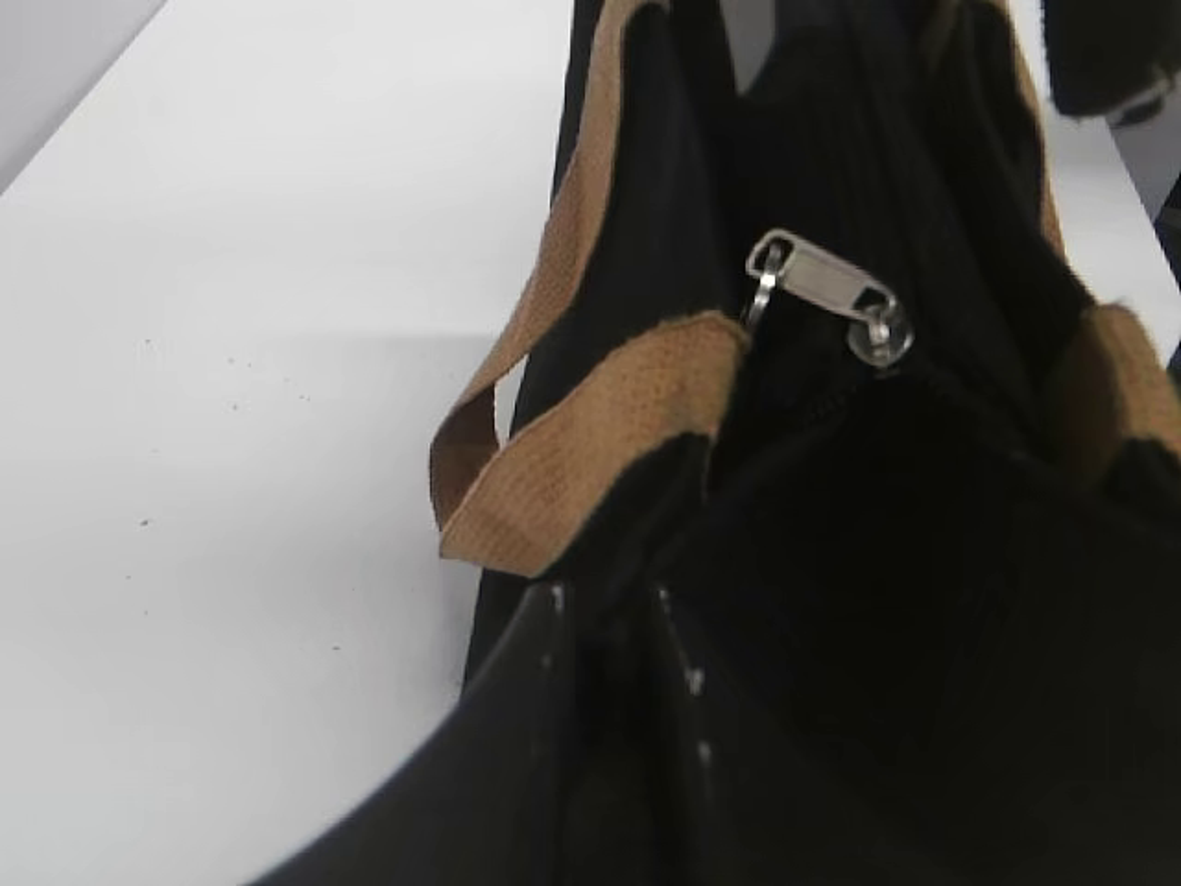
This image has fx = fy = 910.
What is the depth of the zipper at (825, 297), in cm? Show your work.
Real span: about 2.5 cm
Edges: (751, 278), (908, 320)
Span in pixels = sqrt((908 - 751)^2 + (320 - 278)^2) = 163 px
Depth = focal length * real span / span in pixels = 910 * 2.5 / 163 = 14.0 cm
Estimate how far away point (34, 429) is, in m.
0.393
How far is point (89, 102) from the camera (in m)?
0.579
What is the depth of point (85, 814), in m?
0.279
